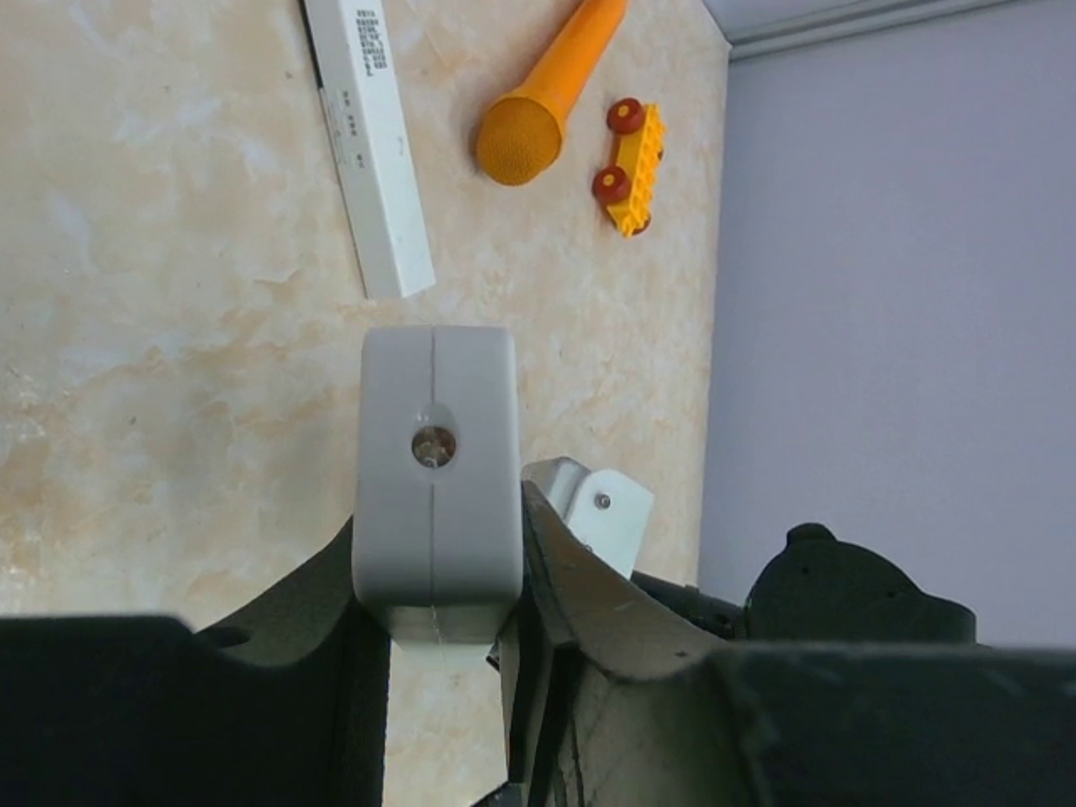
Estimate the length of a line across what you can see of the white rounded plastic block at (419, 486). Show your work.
Physical size ≈ 2.0 cm
Edges: (358, 486), (518, 486)
Size in the image = 518 - 358 = 160 px
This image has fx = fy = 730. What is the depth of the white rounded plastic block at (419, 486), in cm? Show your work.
Depth = focal length × physical size / size in the image = 730 × 2.0 / 160 = 9.1 cm
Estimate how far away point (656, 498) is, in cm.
71.8
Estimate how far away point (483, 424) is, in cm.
9.5
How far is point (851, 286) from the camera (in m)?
0.813
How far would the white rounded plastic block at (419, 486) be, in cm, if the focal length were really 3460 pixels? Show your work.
Depth = focal length × physical size / size in the image = 3460 × 2.0 / 160 = 43.2 cm
